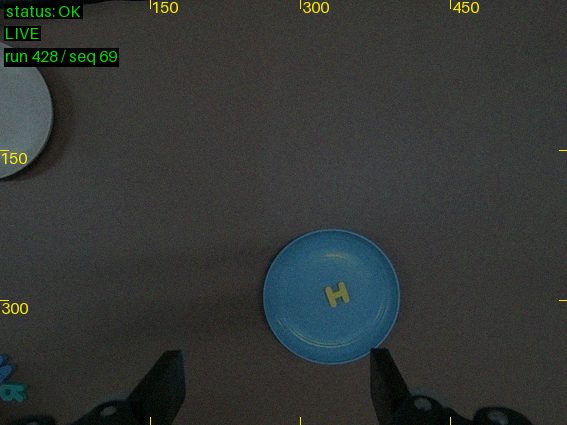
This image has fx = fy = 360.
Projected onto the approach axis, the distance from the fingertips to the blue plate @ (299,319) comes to 365 mm.
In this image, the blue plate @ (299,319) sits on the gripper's right.
